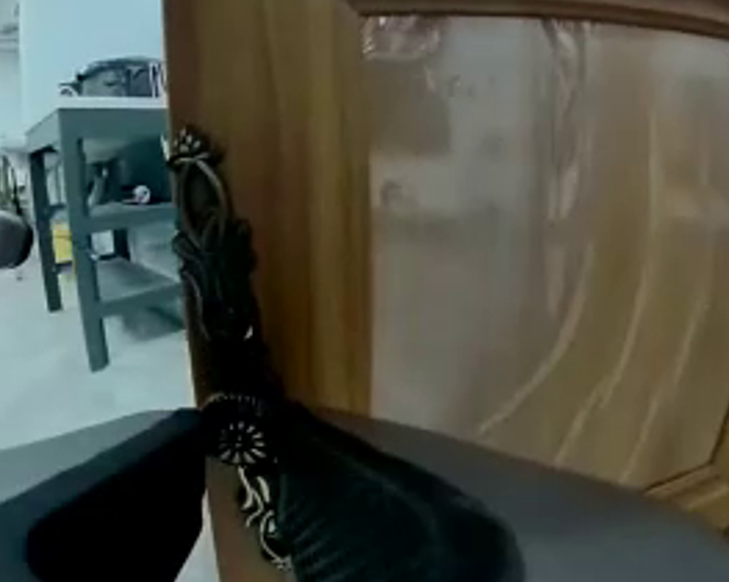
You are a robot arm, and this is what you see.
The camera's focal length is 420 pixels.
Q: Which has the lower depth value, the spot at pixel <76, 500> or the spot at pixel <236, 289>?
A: spot at pixel <76, 500>
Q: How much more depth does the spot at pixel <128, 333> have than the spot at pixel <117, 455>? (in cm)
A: 123.0
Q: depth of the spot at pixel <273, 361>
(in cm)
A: 11.1
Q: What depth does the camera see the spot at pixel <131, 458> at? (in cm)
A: 7.7
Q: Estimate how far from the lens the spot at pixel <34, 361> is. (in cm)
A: 107.0
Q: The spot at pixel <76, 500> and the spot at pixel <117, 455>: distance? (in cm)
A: 1.7
